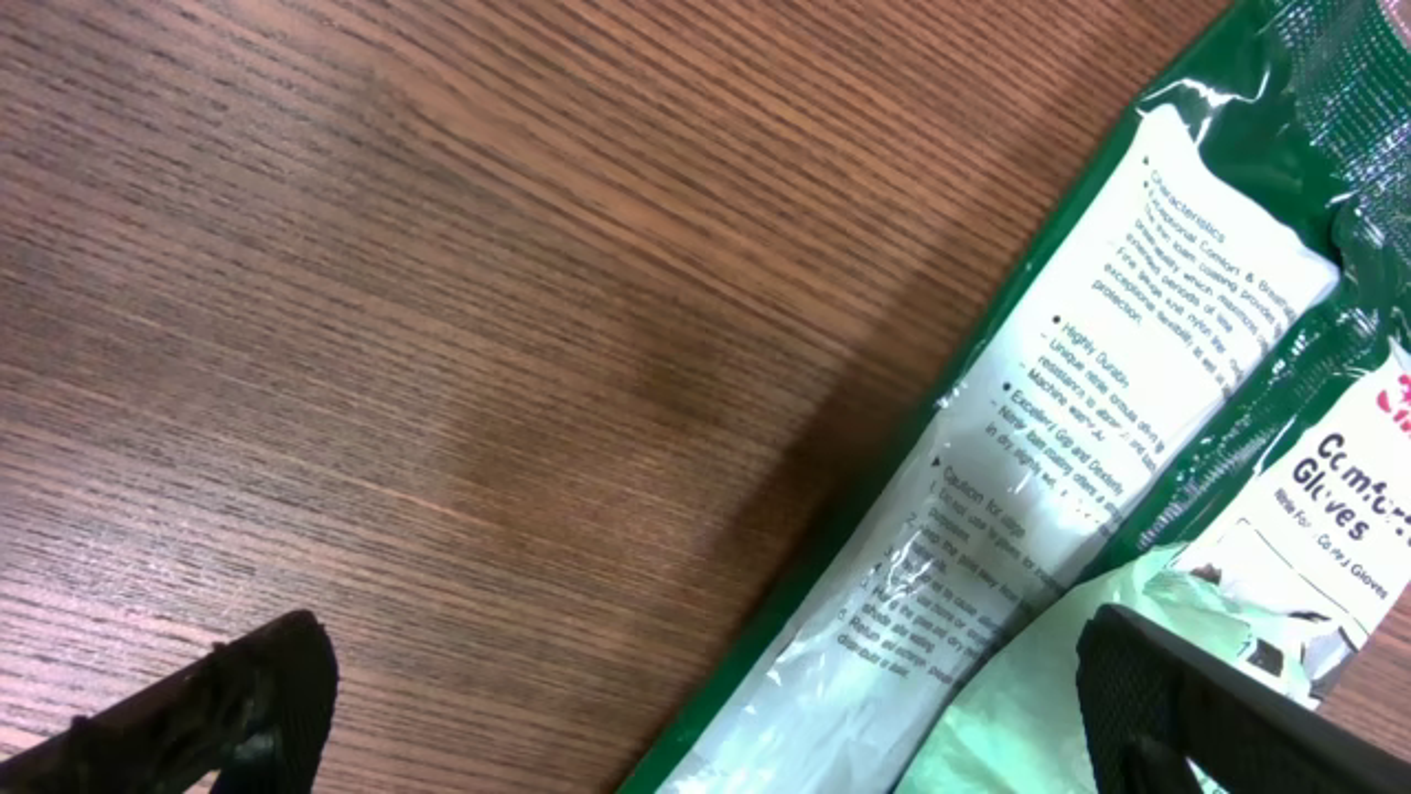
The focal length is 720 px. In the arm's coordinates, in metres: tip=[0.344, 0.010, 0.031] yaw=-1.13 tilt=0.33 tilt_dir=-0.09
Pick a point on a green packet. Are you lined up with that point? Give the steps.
Green packet: at (1173, 272)
Going straight down, the gripper lands at: (666, 536)
Error right in the image ≈ 0.101 m
Error up in the image ≈ 0.052 m
Image right, in the arm's axes = (cos(yaw), sin(yaw)) = (cos(-1.13), sin(-1.13)) = (0.427, -0.904)
Image up, in the arm's axes = (-sin(yaw), cos(yaw)) = (0.904, 0.427)
Move = error right × image right + error up × image up = 0.101 × (0.427, -0.904) + 0.052 × (0.904, 0.427) = (0.090, -0.069) m
New position = tip + move = (0.344, 0.010) + (0.090, -0.069) = (0.434, -0.059) m
Distance to move = √(0.090² + (-0.069)²) = 0.113 m
Lined up (within 0.02 m)? 0.113 ≥ 0.02, so no
